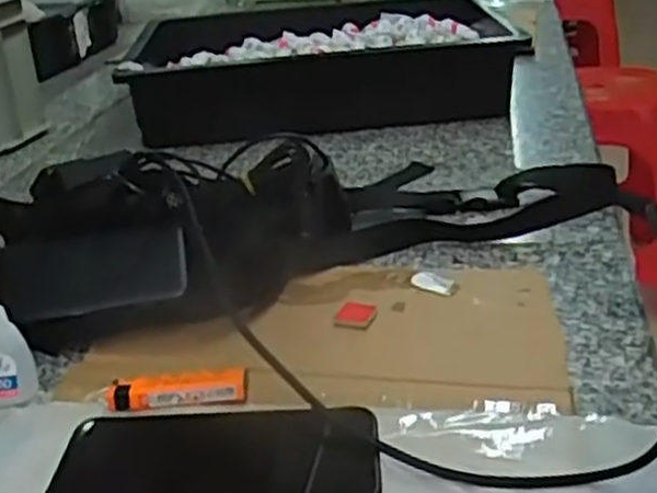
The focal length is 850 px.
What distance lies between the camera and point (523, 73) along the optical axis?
3.679 ft

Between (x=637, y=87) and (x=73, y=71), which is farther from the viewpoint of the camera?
(x=637, y=87)

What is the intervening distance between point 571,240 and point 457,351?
191 mm

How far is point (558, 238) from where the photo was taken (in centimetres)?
68.5

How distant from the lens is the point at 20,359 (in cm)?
52.8

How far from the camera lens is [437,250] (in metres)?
0.672

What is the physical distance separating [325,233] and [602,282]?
0.680 ft

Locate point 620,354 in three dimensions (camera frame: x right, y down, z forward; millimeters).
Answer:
(179, 65, 532)

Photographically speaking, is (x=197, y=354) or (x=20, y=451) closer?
(x=20, y=451)

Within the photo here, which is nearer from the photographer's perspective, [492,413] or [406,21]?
[492,413]

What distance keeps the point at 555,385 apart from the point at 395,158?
1.333 ft

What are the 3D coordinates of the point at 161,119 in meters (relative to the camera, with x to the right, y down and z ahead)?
(-0.195, -0.148, 0.982)

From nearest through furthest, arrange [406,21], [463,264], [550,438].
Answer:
[550,438] < [463,264] < [406,21]

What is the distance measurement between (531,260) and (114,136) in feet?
1.809

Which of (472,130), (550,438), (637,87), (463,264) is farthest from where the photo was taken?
(637,87)

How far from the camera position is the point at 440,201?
0.740 m

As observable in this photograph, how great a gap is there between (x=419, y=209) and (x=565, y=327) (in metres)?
0.195

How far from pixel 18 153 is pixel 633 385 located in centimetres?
73.2

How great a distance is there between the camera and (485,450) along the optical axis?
452 millimetres

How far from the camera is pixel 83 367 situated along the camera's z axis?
559 millimetres

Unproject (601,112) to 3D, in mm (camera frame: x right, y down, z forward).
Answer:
(572, -282, 1779)

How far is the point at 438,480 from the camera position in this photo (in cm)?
42.7

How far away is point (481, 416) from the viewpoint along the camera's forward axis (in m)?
0.477
